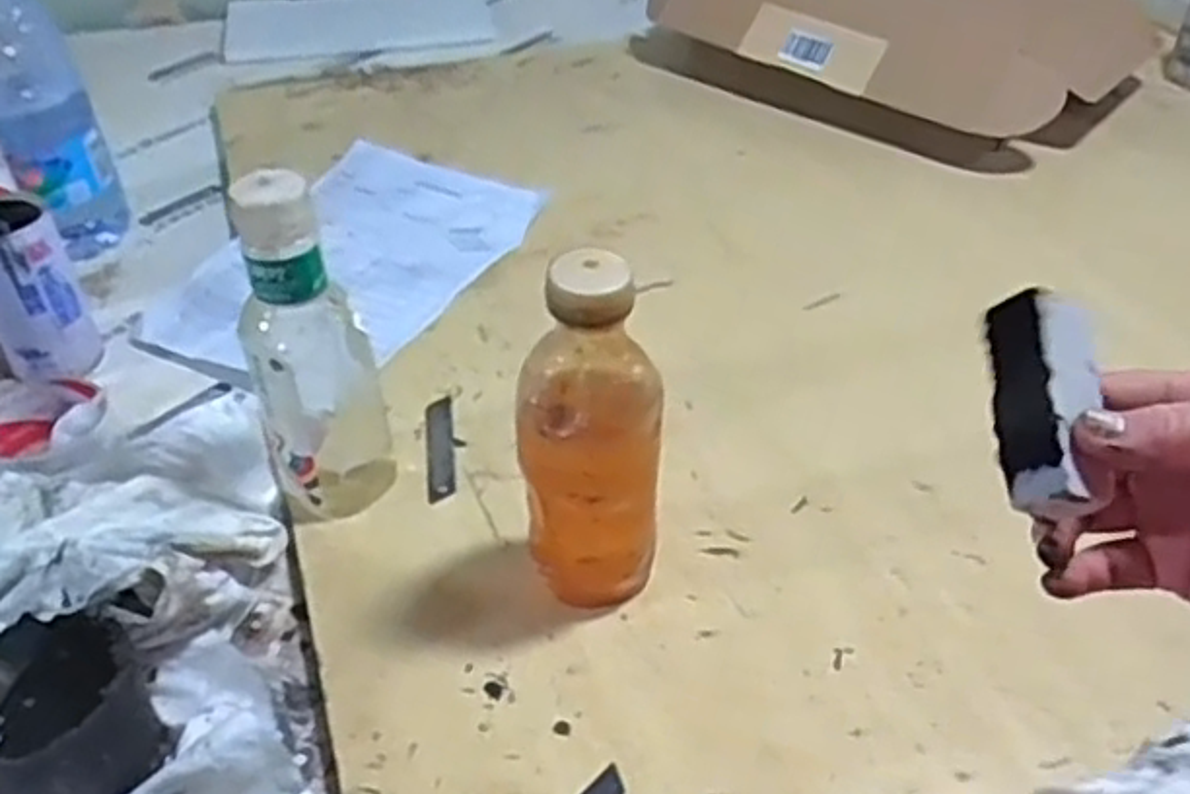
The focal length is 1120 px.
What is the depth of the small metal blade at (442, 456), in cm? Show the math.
Edge pixels: (439, 398), (443, 500)
Physical size: about 6.6 cm
Apparent size = sqrt((443 - 439)^2 + (500 - 398)^2) = 102 px
Distance from the camera = focal length * physical size / apparent size = 1120 * 6.6 / 102 = 72.5 cm
